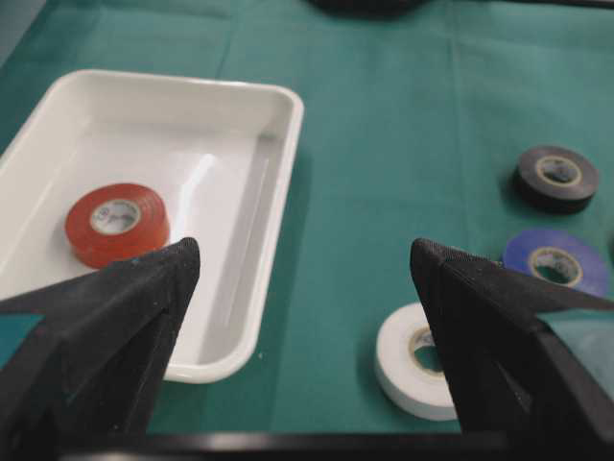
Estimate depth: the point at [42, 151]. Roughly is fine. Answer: 51 centimetres
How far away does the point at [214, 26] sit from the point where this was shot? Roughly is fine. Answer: 69 centimetres
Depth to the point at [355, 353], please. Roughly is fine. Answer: 41 centimetres
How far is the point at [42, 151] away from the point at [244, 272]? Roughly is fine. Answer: 21 centimetres
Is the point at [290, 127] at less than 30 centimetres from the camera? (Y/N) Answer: N
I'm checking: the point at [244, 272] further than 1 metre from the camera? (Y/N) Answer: N
